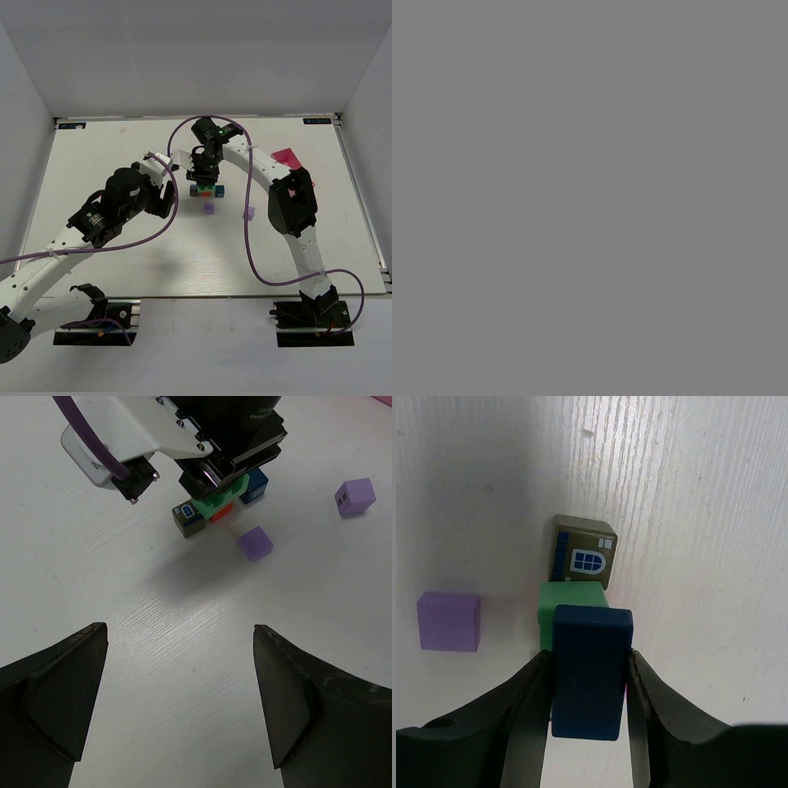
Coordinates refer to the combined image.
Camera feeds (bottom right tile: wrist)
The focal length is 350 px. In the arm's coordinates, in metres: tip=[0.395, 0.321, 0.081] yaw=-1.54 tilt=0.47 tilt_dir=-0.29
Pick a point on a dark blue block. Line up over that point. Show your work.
Dark blue block: at (591, 671)
Going straight down, the gripper lands at: (590, 657)
Gap right in the image ≈ -0.001 m
Gap up in the image ≈ -0.001 m
Image right, in the arm's axes = (cos(yaw), sin(yaw)) = (cos(-1.54), sin(-1.54)) = (0.031, -1.000)
Image up, in the arm's axes = (-sin(yaw), cos(yaw)) = (1.000, 0.031)
Move = gap right × image right + gap up × image up = -0.001 × (0.031, -1.000) + (-0.001) × (1.000, 0.031) = (-0.001, 0.001) m
New position = tip + move = (0.395, 0.321) + (-0.001, 0.001) = (0.394, 0.322) m
Length of the move = √((-0.001)² + 0.001²) = 0.001 m
Lined up to begin with (within 0.02 m)? 0.001 < 0.02, so yes
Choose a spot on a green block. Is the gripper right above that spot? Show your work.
Green block: at (572, 596)
Going straight down, the gripper lands at: (590, 657)
Gap right in the image ≈ -0.005 m
Gap up in the image ≈ 0.021 m
Image right, in the arm's axes = (cos(yaw), sin(yaw)) = (cos(-1.54), sin(-1.54)) = (0.031, -1.000)
Image up, in the arm's axes = (-sin(yaw), cos(yaw)) = (1.000, 0.031)
Move = gap right × image right + gap up × image up = -0.005 × (0.031, -1.000) + 0.021 × (1.000, 0.031) = (0.021, 0.006) m
New position = tip + move = (0.395, 0.321) + (0.021, 0.006) = (0.416, 0.327) m
Length of the move = √(0.021² + 0.006²) = 0.022 m
Lined up (within 0.02 m)? 0.022 ≥ 0.02, so no
